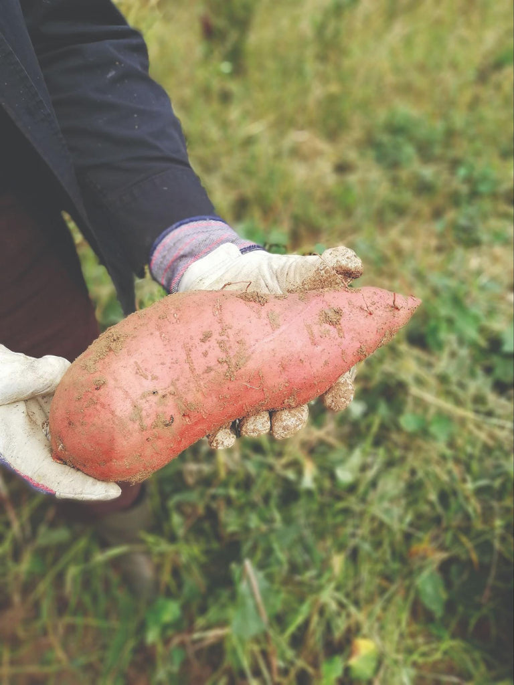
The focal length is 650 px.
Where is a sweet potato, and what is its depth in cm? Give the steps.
Location: (209, 370)
Edges: (50, 430), (415, 298)
Size in the image = sqrt((415 - 50)^2 + (430 - 298)^2) = 388 px
Real size: about 28.1 cm
Depth = focal length * real size / size in the image = 650 * 28.1 / 388 = 47.1 cm
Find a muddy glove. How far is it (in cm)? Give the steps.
Location: (250, 272)
Edges: (197, 217), (334, 409)
Size in the image = sqrt((334 - 197)^2 + (409 - 217)^2) = 236 px
Real size: about 18.5 cm
Depth = focal length * real size / size in the image = 650 * 18.5 / 236 = 51.0 cm
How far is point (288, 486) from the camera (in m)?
0.705
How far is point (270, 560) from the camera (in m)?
0.646
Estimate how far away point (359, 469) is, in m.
0.702
